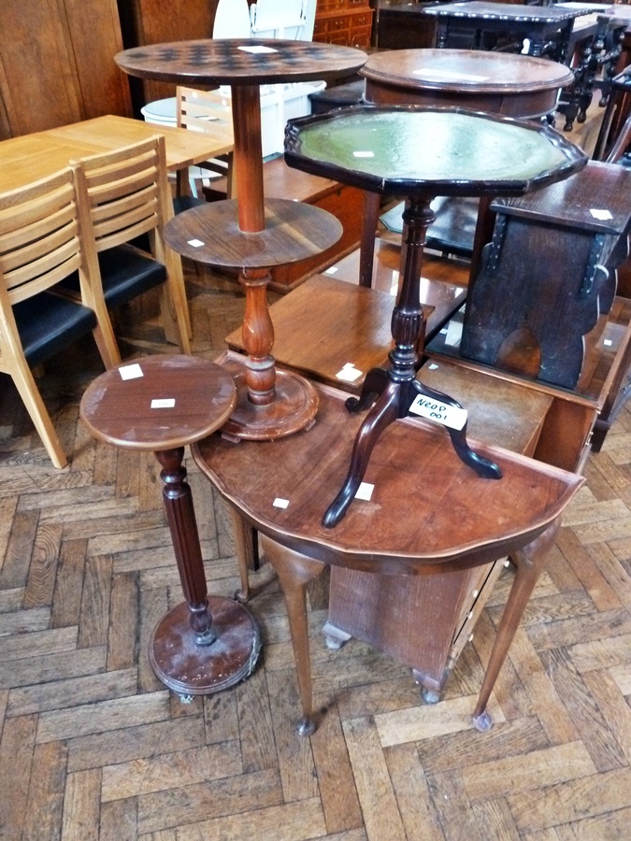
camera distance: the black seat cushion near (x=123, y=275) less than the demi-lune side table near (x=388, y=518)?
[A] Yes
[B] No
B
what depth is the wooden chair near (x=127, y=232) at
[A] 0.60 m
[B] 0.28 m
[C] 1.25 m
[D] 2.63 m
D
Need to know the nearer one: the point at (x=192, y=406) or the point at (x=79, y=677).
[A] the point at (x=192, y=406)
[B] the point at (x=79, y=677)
A
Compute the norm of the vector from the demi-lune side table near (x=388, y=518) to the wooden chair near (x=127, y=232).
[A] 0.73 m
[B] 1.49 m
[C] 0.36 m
B
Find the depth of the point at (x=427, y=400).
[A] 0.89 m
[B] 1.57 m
B
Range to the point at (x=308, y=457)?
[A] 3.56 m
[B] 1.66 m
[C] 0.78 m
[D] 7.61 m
B
